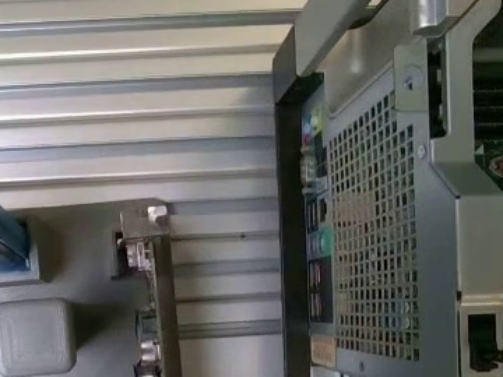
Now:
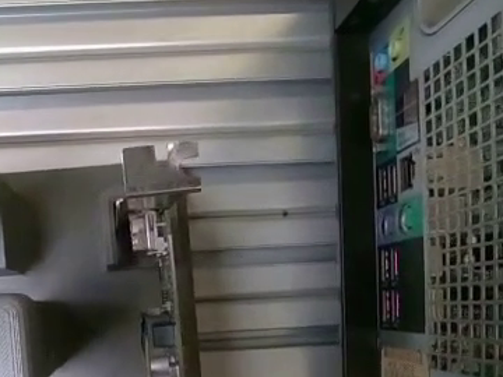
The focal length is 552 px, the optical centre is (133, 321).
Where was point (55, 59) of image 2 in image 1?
[71, 123]
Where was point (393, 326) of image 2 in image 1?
[317, 319]
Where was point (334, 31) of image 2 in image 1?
[275, 104]
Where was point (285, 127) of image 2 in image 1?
[243, 172]
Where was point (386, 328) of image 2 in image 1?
[313, 321]
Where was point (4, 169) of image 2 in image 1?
[35, 205]
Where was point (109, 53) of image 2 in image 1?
[111, 118]
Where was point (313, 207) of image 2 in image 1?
[264, 231]
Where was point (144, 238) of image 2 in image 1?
[136, 259]
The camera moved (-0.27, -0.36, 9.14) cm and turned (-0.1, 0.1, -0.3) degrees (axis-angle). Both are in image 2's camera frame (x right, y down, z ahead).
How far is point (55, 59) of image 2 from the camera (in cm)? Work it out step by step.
In image 1: (71, 123)
Lens distortion: small
With the camera's turn undone = (71, 123) rotated by (0.1, -0.1, 0.3) degrees = (71, 122)
Disparity in y = 122 - 59 = 63 px
Pixels from centre = 122 - 321 = -199 px
Depth = (focal length * move down - pixels from centre * move ahead) / disparity = (552 * (-0.36) - (-199) * 9.14) / 63 = (-198.72 - (-1818.86)) / 63 = 1620.14 / 63 = 25.7 cm
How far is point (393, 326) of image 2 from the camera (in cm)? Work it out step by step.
In image 1: (317, 319)
Lens distortion: small
With the camera's turn undone = (317, 319) rotated by (0.1, -0.1, 0.3) degrees = (316, 319)
Disparity in x = 316 - 393 = -77 px
Pixels from centre = 316 - 133 = 183 px
Depth = (focal length * move right - pixels from centre * move ahead) / disparity = (552 * (-0.27) - 183 * 9.14) / (-77) = (-149.04 - 1672.62) / (-77) = -1821.66 / (-77) = 23.7 cm
